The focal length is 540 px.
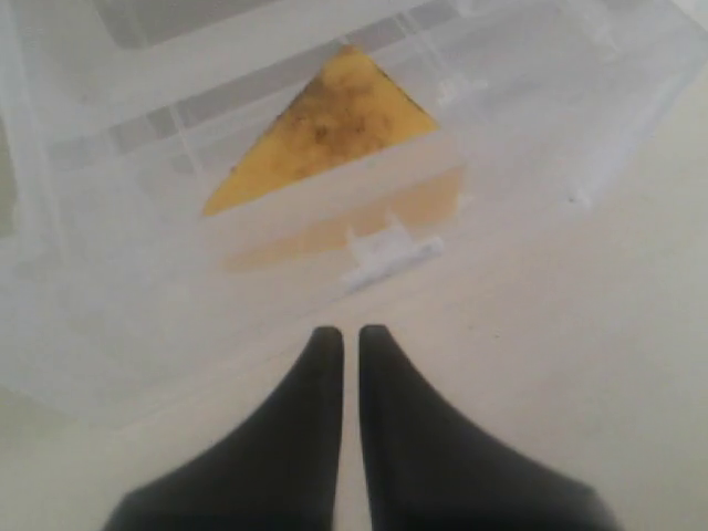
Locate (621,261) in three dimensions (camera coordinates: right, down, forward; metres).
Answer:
(0.163, 0.013, 0.332)

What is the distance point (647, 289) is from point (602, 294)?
2.6 cm

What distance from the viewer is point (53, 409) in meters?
0.299

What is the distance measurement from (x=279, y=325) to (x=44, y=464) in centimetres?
13.8

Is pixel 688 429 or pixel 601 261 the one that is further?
pixel 601 261

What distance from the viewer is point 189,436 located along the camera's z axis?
0.288 meters

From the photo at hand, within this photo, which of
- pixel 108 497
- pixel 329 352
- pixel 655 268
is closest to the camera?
pixel 329 352

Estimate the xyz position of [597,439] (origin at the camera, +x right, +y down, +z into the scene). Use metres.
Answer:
(0.124, 0.100, 0.277)

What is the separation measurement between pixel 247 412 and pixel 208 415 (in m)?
0.021

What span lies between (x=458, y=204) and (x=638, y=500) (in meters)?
0.184

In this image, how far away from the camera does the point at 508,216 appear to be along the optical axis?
356 millimetres

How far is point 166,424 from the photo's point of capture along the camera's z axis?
11.51 inches

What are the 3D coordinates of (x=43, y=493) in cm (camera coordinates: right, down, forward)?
(-15.4, 12.6, 27.5)

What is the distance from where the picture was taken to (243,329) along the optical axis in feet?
1.052

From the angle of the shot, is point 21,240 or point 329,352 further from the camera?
point 21,240

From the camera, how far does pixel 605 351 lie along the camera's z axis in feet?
0.992

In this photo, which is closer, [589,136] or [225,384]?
[225,384]

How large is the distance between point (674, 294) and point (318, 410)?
0.307m

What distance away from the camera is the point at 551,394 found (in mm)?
291

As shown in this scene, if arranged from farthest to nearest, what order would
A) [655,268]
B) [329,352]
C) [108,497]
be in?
1. [655,268]
2. [108,497]
3. [329,352]

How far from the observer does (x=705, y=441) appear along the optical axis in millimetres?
273

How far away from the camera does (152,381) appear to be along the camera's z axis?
306 mm

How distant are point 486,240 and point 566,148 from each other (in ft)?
0.287
